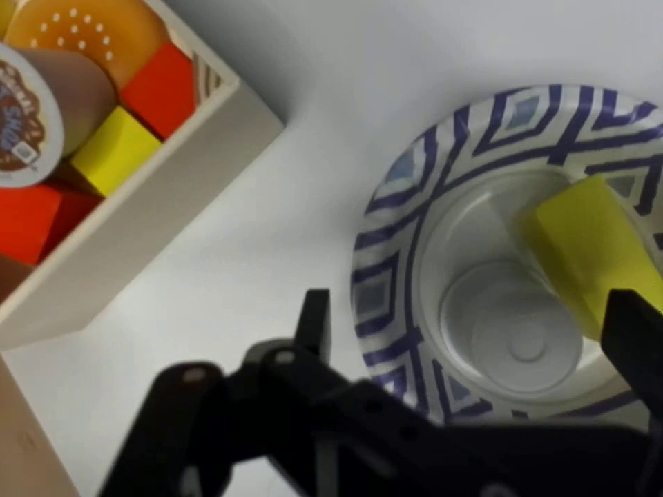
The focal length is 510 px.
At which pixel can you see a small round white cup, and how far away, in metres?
[524,339], 0.169 metres

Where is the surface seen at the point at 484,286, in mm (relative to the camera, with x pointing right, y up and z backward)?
(60, -15, -193)

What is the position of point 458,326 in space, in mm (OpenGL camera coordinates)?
(50, -31, -196)

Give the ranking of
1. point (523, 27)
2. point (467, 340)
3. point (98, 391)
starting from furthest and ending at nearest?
1. point (98, 391)
2. point (523, 27)
3. point (467, 340)

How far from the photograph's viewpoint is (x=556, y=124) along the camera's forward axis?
0.180 m

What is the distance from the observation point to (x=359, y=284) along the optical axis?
0.182m

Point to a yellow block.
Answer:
(601, 241)

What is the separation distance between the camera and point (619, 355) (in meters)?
0.142

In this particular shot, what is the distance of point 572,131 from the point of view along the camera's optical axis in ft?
0.594

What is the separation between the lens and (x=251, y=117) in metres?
0.187

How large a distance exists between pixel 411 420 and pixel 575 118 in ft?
0.455

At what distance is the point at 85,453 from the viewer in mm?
232

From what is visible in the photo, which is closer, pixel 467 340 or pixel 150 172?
pixel 150 172

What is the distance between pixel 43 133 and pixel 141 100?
1.51 inches

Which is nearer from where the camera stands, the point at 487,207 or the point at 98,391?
the point at 487,207

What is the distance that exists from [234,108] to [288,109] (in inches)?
2.19

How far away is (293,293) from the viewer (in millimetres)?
223

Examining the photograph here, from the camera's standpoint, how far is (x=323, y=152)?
8.74 inches

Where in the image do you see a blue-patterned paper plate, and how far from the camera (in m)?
(372, 276), 0.182 m

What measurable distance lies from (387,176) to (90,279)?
0.117 metres
